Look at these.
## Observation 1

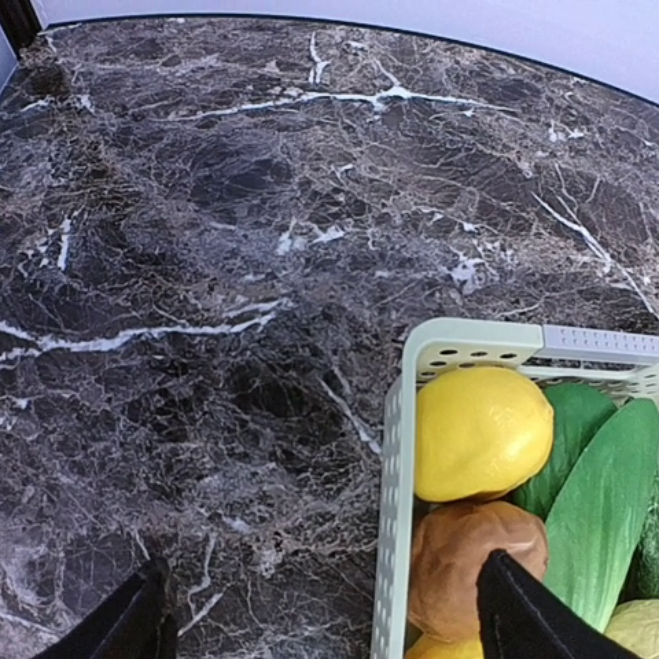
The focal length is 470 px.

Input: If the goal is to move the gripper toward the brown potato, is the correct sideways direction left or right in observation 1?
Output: right
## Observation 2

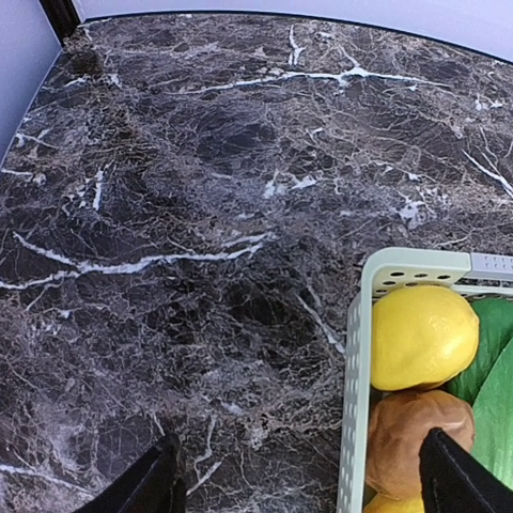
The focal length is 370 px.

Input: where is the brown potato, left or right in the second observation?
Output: right
